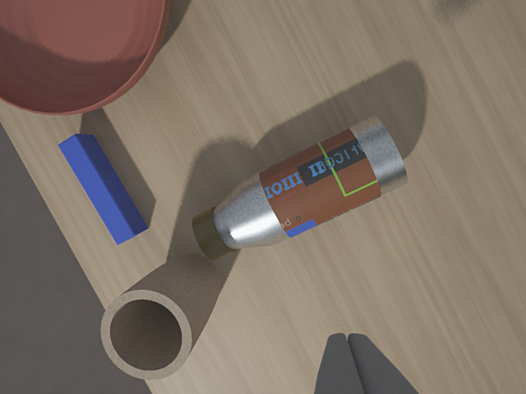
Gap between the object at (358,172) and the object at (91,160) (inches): 1.6
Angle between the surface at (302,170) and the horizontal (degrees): 33
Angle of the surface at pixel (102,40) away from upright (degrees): 90
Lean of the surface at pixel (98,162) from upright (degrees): 1
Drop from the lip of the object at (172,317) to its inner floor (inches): 2.6
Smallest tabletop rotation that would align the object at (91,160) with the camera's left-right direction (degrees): 60
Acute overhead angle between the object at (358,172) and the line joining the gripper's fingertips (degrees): 27
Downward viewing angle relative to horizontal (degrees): 80
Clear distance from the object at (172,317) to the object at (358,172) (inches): 0.4
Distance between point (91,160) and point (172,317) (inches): 4.4
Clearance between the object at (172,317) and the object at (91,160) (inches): 1.0
